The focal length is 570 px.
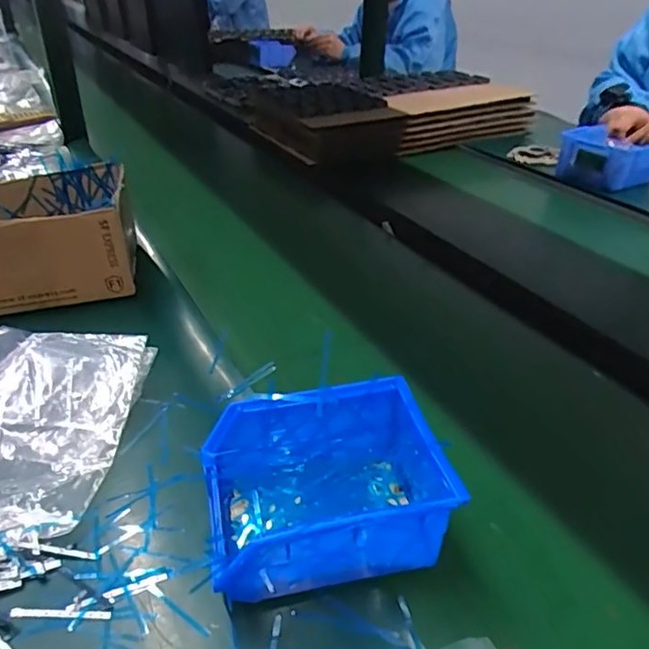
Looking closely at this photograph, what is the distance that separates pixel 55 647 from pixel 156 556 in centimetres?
7.3

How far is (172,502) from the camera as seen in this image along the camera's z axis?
38.6 centimetres

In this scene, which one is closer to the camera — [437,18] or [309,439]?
[309,439]

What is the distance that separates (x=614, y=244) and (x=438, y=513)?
75.5 centimetres

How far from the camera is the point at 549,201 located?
3.258 ft

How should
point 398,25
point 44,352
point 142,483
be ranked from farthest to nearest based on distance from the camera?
point 398,25, point 44,352, point 142,483

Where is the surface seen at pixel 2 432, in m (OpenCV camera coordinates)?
(-0.254, 0.085, 0.427)

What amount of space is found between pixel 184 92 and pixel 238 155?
0.524 meters

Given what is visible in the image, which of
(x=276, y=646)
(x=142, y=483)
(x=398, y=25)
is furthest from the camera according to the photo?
(x=398, y=25)

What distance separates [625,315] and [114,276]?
56.5cm

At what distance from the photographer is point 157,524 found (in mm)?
372

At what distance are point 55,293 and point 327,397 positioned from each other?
1.204 feet

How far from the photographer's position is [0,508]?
365 mm

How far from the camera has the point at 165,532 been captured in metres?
0.366

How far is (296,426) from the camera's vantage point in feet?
1.239

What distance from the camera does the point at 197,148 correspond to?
1421 mm

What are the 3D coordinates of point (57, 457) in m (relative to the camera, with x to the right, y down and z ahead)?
(-0.203, 0.101, 0.414)

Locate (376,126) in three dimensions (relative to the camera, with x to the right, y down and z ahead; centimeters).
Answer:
(9.2, -35.7, 105.0)

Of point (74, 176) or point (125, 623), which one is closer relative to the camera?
point (125, 623)

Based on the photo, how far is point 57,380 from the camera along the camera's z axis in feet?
1.482

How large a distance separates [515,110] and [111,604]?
3.771ft

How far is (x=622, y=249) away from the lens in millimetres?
907

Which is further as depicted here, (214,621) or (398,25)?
(398,25)
